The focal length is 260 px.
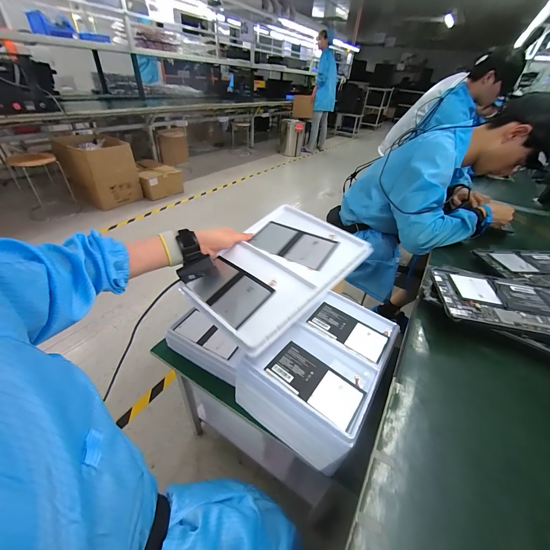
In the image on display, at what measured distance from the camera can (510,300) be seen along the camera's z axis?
51.6 cm

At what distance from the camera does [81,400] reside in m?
0.24

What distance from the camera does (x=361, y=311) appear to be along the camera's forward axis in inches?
25.59

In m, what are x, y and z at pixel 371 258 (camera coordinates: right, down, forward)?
(0.379, -0.063, 1.019)

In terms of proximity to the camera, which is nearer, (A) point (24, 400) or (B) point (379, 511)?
(A) point (24, 400)

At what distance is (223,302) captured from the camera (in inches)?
18.09

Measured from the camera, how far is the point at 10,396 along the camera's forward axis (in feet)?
0.58

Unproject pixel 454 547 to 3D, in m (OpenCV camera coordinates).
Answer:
(0.183, 0.278, 0.265)

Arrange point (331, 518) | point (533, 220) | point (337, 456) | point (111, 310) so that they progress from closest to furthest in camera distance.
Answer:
point (337, 456) < point (331, 518) < point (533, 220) < point (111, 310)

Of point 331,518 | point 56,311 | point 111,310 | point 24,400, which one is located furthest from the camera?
point 111,310

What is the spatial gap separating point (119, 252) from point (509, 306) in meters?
0.72

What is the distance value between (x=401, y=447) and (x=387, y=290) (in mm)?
808

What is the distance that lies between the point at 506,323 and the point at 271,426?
1.577 feet

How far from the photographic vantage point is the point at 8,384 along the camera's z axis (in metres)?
0.18

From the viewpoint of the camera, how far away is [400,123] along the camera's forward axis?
85.90 inches

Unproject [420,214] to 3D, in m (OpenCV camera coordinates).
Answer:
(0.423, -0.175, 0.753)

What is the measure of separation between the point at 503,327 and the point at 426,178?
0.47m

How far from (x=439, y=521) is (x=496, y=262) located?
0.64m

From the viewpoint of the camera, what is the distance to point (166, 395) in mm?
1098

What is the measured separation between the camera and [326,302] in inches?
26.20

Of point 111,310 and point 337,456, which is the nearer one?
point 337,456

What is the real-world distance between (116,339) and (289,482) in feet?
3.51

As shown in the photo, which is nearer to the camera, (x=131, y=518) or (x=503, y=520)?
(x=131, y=518)
